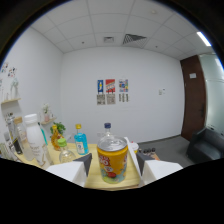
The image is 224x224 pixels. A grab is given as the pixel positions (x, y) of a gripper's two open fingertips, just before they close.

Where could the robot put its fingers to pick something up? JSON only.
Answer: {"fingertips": [[88, 155], [135, 154]]}

